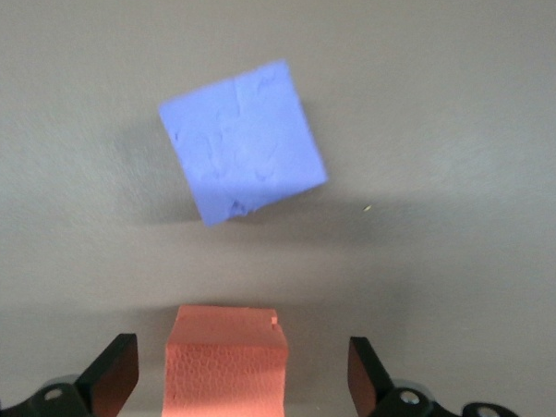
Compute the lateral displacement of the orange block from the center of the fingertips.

left: 0.8 centimetres

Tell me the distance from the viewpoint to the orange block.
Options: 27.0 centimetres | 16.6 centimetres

16.6 centimetres

